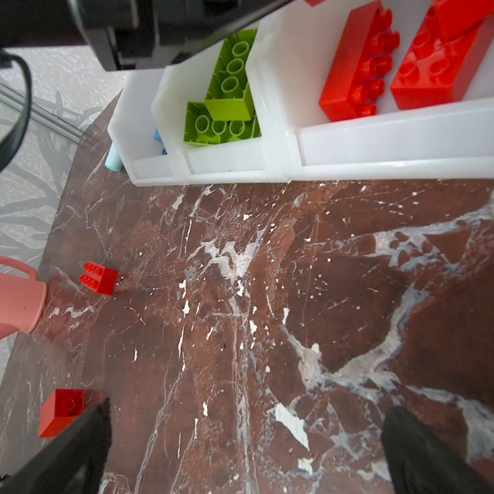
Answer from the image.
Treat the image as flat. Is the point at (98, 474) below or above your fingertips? below
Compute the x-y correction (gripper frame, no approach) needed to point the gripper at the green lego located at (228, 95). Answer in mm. 7 mm to the left, 82 mm up
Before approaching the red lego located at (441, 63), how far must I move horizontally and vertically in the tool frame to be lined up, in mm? 102 mm to the right, 97 mm up
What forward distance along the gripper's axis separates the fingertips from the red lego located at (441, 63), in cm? roughly 11.0 cm
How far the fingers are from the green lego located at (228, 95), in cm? roughly 19.6 cm
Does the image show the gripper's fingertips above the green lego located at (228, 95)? no
